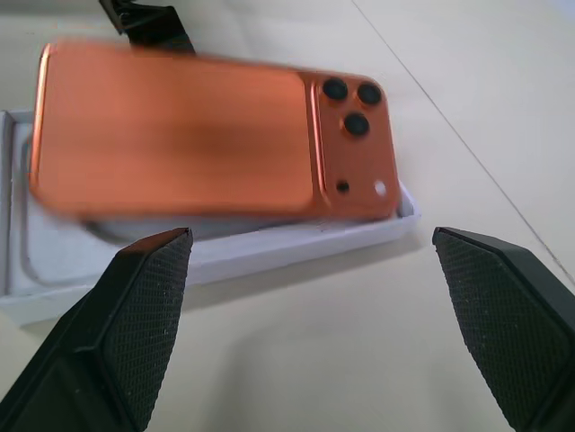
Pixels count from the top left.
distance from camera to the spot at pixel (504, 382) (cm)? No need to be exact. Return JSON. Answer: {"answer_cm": 7}
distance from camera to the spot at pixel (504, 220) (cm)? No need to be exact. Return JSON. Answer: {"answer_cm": 24}
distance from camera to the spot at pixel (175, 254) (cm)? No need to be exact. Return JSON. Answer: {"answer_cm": 9}
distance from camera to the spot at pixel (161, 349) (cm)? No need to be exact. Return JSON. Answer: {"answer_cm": 8}
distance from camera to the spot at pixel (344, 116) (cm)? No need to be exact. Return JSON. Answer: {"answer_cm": 19}
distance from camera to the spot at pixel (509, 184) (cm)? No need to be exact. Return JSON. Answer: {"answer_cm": 27}
